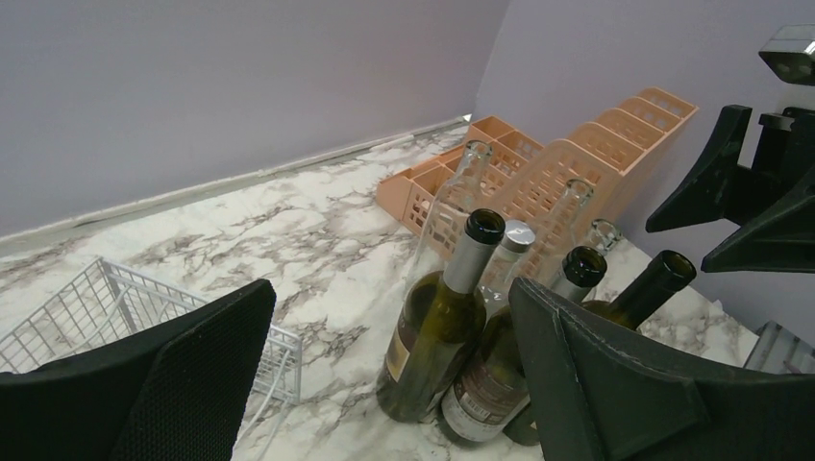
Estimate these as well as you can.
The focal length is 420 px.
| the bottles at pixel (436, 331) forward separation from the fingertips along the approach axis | 8.0cm. |
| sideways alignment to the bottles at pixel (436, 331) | Right by 2.9cm. |
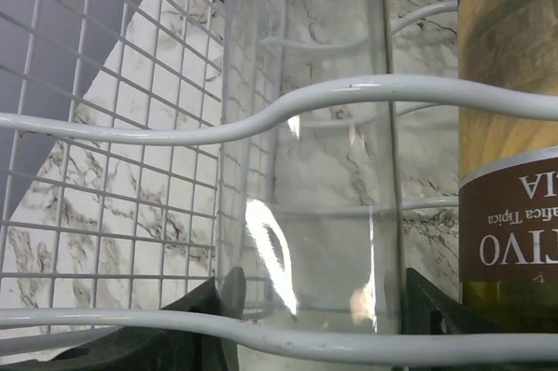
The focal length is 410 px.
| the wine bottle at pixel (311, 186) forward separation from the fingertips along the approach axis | 2.0cm. |
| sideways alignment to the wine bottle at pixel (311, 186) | Left by 0.3cm. |
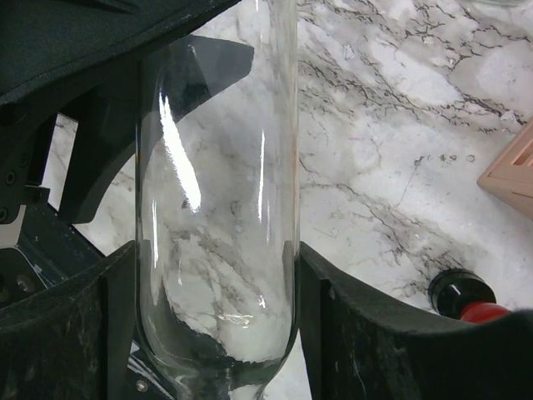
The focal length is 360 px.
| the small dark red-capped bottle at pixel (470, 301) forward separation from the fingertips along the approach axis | 2.7cm. |
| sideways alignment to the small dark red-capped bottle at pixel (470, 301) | Right by 17.4cm. |
